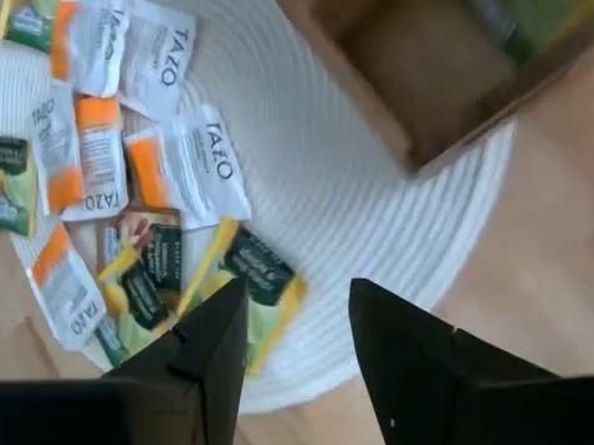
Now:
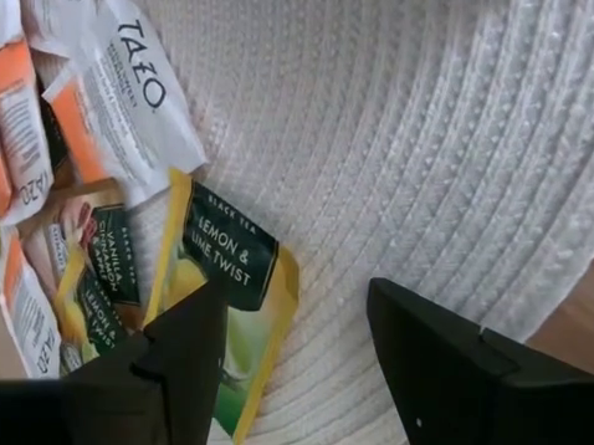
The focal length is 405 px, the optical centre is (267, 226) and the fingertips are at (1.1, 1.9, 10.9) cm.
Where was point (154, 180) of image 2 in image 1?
[208, 217]
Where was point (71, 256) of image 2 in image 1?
[123, 253]
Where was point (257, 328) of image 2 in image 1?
[272, 315]
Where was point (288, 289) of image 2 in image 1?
[296, 296]
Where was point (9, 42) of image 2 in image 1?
[103, 96]
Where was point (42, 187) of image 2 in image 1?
[111, 202]
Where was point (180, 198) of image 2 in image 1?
[227, 233]
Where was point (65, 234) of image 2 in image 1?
[120, 236]
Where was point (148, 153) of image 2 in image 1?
[207, 200]
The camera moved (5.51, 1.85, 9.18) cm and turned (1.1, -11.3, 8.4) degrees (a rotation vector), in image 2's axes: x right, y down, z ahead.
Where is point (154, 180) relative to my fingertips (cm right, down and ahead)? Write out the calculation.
Match in image 1: (208, 217)
Lens distortion: small
With the camera's turn undone = (208, 217) rotated by (-1.1, 11.3, -8.4) degrees = (288, 228)
Disparity in x = 288 - 154 = 134 px
Pixels from centre = 288 - 267 = 21 px
Depth = (focal length * move right - pixels from centre * move ahead) / disparity = (405 * 5.51 - 21 * 9.18) / 134 = (2231.55 - 192.78) / 134 = 2038.77 / 134 = 15.2 cm
Right of the camera = (x - centre x) * depth / focal length = (154 - 267) * 15.2 / 405 = -4.2 cm
Down from the camera = (y - centre y) * depth / focal length = (180 - 226) * 15.2 / 405 = -1.7 cm
From the fingertips = (right, down, depth) - fingertips = (-4.2, -1.7, 15.2) - (1.1, 1.9, 10.9) = (-5.3, -3.6, 4.3) cm
Would closing now pinch that exact spot? no
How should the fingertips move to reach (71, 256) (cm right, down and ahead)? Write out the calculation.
Match in image 1: (123, 253)
Lens distortion: small
With the camera's turn undone = (123, 253) rotated by (-1.1, 11.3, -8.4) degrees = (213, 274)
Disparity in x = 213 - 71 = 142 px
Pixels from centre = 213 - 267 = -54 px
Depth = (focal length * move right - pixels from centre * move ahead) / disparity = (405 * 5.51 - (-54) * 9.18) / 142 = (2231.55 - (-495.72)) / 142 = 2727.27 / 142 = 19.2 cm
Right of the camera = (x - centre x) * depth / focal length = (71 - 267) * 19.2 / 405 = -9.3 cm
Down from the camera = (y - centre y) * depth / focal length = (256 - 226) * 19.2 / 405 = 1.4 cm
From the fingertips = (right, down, depth) - fingertips = (-9.3, 1.4, 19.2) - (1.1, 1.9, 10.9) = (-10.4, -0.5, 8.3) cm
Would closing now pinch that exact spot? no
